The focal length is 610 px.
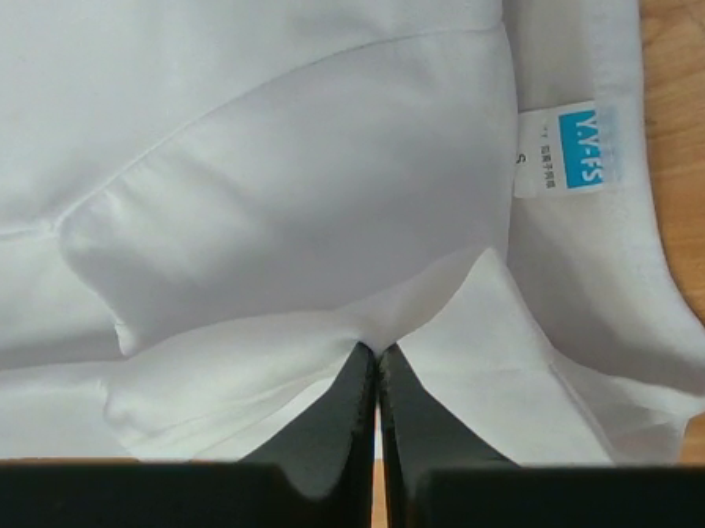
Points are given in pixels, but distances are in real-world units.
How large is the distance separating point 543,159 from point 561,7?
0.04 meters

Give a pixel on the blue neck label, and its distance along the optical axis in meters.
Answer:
[579,168], 0.171 meters

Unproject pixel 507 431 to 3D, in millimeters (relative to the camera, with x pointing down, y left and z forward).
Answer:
(63, -58, 225)

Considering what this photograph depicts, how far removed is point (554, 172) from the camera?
6.89 inches

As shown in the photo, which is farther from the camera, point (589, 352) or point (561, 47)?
point (589, 352)

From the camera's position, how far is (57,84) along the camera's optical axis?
215mm

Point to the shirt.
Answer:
[203, 132]

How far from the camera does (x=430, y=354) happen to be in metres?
0.22

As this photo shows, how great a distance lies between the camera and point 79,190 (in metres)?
0.24

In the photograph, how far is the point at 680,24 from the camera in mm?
144

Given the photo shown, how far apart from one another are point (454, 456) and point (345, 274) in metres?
0.14

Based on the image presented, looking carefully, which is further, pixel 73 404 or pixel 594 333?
pixel 73 404

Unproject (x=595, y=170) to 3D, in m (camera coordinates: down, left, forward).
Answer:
(-0.027, -0.069, 0.170)

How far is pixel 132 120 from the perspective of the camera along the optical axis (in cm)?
21.3

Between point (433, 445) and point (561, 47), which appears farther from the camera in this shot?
point (561, 47)

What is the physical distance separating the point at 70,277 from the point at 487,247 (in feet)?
0.61

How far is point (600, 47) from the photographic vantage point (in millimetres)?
152

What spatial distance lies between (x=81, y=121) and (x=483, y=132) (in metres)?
0.14

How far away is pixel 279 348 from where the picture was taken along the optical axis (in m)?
0.21
